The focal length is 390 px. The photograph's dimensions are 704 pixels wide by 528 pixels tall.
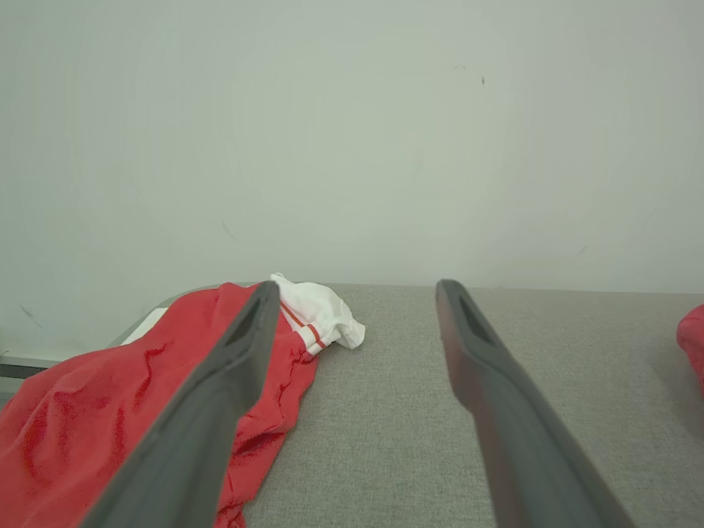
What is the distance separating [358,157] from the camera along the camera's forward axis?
61.1 cm

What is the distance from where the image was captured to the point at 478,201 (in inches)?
24.19

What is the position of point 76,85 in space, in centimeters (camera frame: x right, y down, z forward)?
(-44.3, -28.8, 62.2)

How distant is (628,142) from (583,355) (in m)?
0.388

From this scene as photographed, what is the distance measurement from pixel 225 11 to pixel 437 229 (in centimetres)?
44.7

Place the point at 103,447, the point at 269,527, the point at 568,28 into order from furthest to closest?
the point at 568,28, the point at 103,447, the point at 269,527

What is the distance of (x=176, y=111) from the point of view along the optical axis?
0.619 metres

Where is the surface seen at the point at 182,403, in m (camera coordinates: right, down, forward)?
(-0.031, 0.025, 0.070)

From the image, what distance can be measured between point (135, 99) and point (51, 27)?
16.2 centimetres

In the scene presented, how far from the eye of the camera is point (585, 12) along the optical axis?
0.510 m

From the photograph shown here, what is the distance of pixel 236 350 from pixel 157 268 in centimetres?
72.8

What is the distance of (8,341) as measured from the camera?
0.844m

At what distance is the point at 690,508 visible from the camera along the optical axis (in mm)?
213

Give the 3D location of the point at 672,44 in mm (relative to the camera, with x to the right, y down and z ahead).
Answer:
(426, -293, 511)

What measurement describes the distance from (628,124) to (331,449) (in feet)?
1.955

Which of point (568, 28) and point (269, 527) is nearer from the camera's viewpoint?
point (269, 527)

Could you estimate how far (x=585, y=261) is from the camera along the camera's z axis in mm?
630

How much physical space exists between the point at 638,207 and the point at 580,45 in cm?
25.4

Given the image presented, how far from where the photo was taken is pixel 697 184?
1.864 feet

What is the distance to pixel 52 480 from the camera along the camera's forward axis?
0.754 ft

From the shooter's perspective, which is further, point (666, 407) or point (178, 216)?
point (178, 216)

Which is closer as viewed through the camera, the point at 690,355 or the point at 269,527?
the point at 269,527

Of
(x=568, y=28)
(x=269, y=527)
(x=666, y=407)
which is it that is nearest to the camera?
(x=269, y=527)
